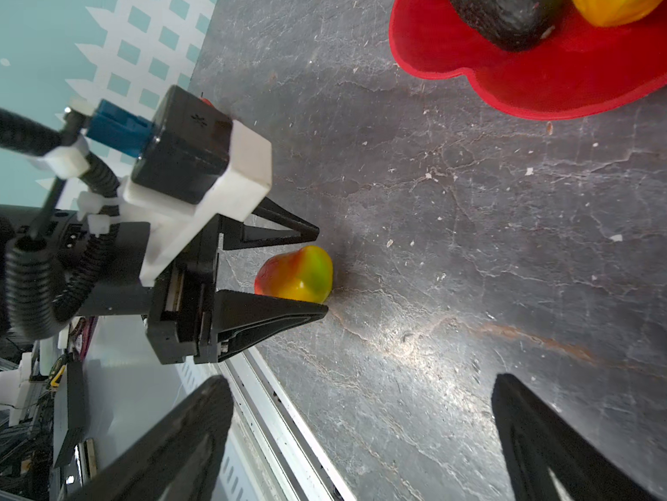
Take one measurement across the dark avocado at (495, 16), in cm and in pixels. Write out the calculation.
Physical span ≈ 5.4 cm
Opposite edges: (460, 16), (557, 16)
Span in the image = 557 - 460 = 97 px
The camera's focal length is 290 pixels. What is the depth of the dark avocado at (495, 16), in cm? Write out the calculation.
Depth = focal length × physical span / span in the image = 290 × 5.4 / 97 = 16.1 cm
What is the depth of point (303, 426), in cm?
24.5
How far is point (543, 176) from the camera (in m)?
0.167
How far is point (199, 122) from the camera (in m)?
0.115
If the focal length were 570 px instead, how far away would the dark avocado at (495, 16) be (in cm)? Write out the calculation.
Depth = focal length × physical span / span in the image = 570 × 5.4 / 97 = 31.7 cm
